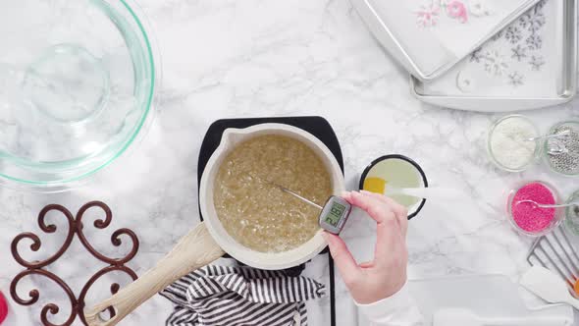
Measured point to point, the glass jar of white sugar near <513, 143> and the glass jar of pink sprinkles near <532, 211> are 7.9cm apart.
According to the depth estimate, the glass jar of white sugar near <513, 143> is 93.0cm from the camera.
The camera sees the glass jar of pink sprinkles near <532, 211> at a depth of 93.4cm.
